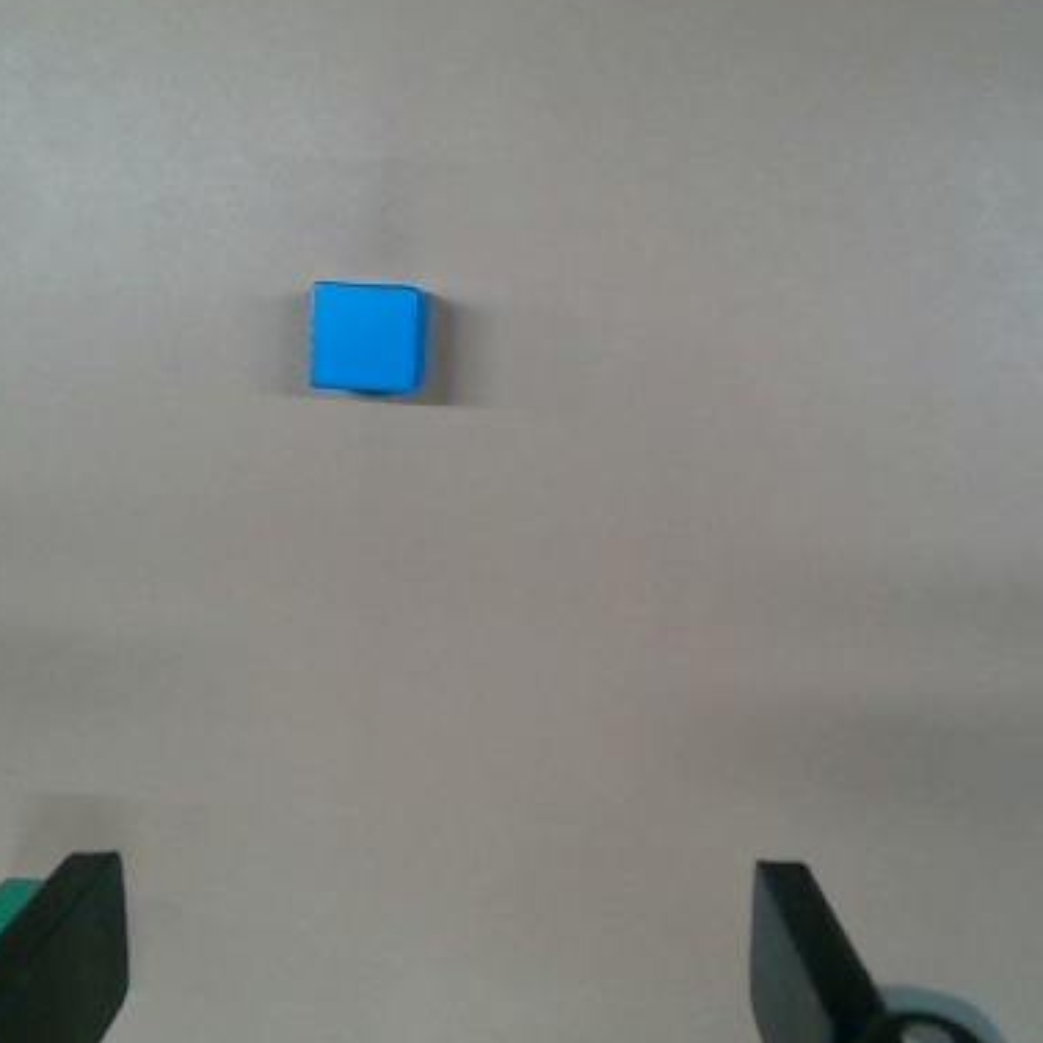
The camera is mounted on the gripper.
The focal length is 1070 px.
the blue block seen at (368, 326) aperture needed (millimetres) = 52
